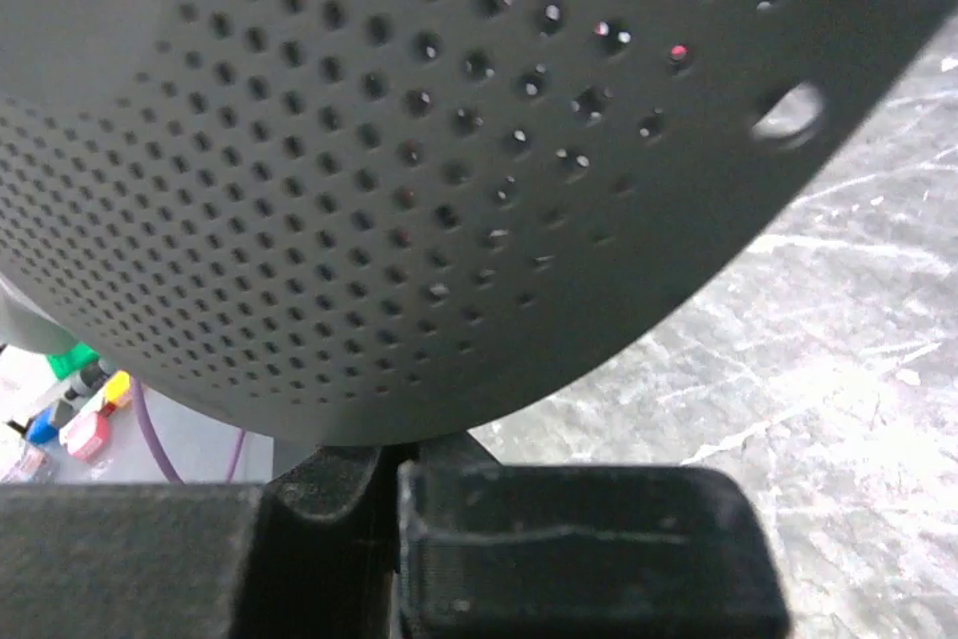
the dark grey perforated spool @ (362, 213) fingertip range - 0.083 meters
